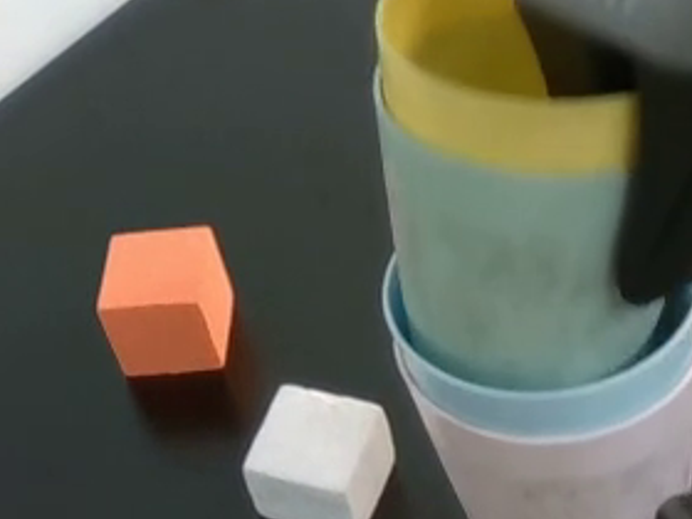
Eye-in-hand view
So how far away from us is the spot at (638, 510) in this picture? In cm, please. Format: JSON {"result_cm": 38.6}
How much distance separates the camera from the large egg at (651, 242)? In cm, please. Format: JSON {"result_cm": null}
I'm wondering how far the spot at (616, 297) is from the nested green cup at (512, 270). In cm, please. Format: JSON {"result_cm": 2.4}
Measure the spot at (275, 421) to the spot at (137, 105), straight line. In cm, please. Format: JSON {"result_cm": 23.0}
